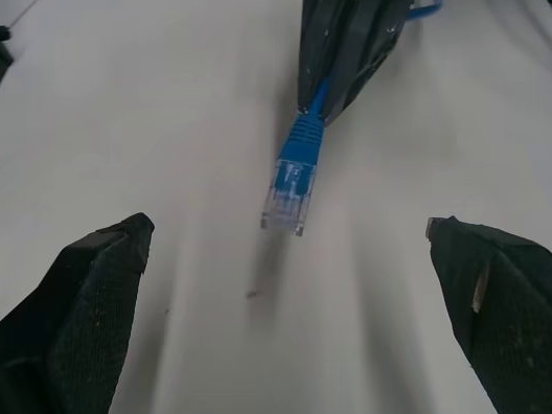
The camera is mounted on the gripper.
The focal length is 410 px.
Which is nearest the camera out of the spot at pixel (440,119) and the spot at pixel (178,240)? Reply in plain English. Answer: The nearer one is the spot at pixel (178,240).
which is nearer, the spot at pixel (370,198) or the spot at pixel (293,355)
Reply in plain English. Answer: The spot at pixel (293,355), I think.
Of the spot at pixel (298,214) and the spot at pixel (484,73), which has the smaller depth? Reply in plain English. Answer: It looks like the spot at pixel (298,214) is nearer.
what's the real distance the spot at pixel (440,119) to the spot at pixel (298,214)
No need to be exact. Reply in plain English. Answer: I get 13 cm.
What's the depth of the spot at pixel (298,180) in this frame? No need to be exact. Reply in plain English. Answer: The spot at pixel (298,180) sits about 12 cm away.
